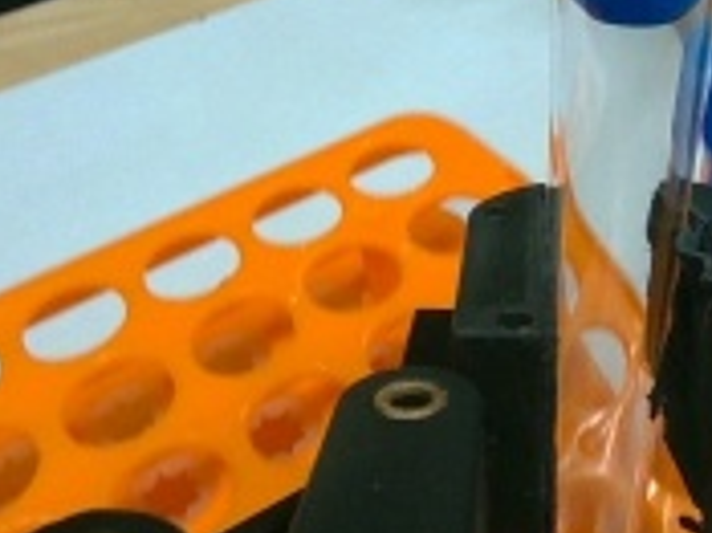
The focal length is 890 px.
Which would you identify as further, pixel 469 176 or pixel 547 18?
pixel 547 18

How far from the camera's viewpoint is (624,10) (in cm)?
5.8

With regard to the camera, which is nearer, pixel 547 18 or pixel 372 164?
pixel 372 164

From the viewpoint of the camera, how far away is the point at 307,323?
16.2cm

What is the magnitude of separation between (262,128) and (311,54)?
4.3cm

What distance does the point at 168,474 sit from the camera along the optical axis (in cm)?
14.6

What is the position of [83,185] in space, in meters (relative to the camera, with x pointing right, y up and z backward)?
(-0.078, 0.024, -0.280)

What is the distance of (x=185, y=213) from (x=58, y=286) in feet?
0.088

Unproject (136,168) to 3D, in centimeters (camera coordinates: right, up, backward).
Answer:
(-6.4, 3.0, -28.3)

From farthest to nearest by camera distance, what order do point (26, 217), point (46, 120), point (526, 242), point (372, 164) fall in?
point (46, 120) → point (26, 217) → point (372, 164) → point (526, 242)

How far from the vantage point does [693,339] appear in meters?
0.081

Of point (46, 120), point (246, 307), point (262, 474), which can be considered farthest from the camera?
point (46, 120)

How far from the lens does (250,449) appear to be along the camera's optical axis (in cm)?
14.5

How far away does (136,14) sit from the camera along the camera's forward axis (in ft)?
1.297

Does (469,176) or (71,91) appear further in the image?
(71,91)

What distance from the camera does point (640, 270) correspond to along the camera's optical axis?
73 millimetres

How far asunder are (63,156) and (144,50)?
0.196ft

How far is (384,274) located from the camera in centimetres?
17.1

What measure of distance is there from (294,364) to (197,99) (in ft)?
0.561

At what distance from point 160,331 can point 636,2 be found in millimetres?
124

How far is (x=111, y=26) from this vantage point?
1.280 ft

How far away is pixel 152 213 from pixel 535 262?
196 millimetres

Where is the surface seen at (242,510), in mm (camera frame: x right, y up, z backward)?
(-15, -35, -132)
